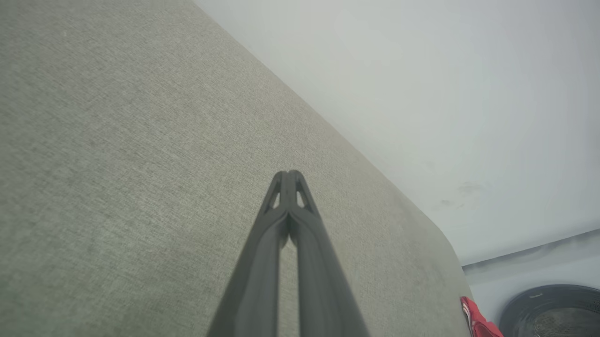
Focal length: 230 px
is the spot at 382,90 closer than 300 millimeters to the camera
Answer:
No.
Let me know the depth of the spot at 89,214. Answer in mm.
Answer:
137 millimeters.
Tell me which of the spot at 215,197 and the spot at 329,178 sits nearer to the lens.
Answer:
The spot at 215,197.
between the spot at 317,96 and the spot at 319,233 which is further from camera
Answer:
The spot at 317,96.
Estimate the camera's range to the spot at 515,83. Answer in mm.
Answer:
563 millimeters.
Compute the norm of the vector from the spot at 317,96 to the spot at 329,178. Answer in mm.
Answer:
367 millimeters.
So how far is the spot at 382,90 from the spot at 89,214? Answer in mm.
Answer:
632 millimeters.
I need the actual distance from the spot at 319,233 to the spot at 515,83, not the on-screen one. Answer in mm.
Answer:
764 millimeters.
